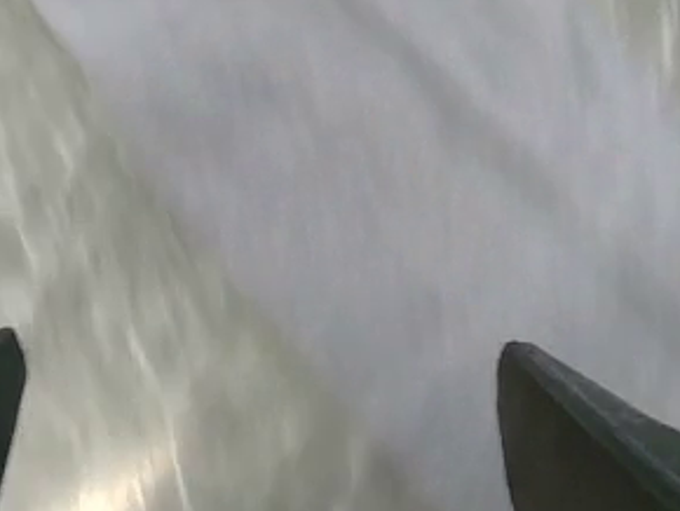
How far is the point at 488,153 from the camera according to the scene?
1.199 feet

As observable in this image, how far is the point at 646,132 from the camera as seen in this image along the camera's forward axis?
37.4 cm

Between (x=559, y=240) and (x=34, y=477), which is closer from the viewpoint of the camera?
(x=34, y=477)

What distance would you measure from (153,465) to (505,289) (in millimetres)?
146

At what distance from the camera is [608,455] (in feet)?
0.332

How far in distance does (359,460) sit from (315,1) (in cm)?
18.4

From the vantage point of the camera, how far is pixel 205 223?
1.141ft

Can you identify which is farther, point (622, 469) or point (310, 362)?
point (310, 362)

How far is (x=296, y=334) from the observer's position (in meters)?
0.341

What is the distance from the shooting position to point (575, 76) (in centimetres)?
37.7

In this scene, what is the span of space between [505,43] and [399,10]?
0.148ft

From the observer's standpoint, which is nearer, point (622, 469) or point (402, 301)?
point (622, 469)

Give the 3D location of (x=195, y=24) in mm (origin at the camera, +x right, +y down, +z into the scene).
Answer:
(-58, -93, 367)

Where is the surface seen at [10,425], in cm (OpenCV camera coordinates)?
(-5.3, 2.7, 14.4)

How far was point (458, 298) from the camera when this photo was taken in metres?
0.350

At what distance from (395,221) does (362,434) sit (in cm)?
8.2

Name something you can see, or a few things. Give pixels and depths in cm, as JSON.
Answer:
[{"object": "grey cloth", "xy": [460, 179], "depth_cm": 36.2}]

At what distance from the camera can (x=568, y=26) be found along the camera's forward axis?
1.254ft
